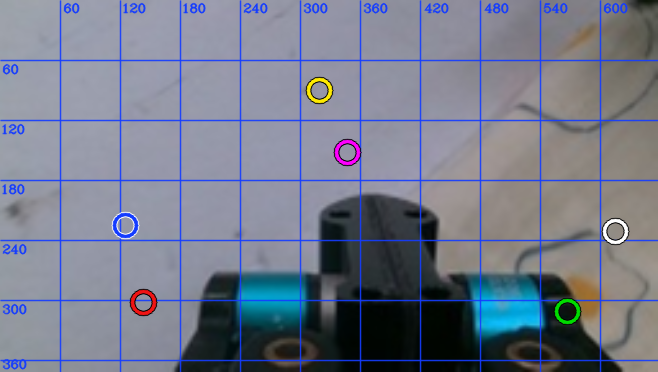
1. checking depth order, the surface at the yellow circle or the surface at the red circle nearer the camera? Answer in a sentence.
Comparing the surface at the yellow circle and the surface at the red circle, the smaller distance from the camera belongs to the surface at the red circle.
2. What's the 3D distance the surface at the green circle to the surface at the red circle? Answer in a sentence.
The surface at the green circle and the surface at the red circle sit about 0.094 meters from each other.
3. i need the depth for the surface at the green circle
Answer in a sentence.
The distance from the camera to the surface at the green circle is 0.076 meters.
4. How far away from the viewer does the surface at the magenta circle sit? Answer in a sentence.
The z-distance from the camera to the surface at the magenta circle is 0.169 meters.
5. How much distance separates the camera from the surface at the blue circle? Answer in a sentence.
The surface at the blue circle lies at roughly 0.149 meters from the camera.
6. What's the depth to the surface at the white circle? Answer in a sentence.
The estimated depth of the surface at the white circle from the camera is 0.163 meters.
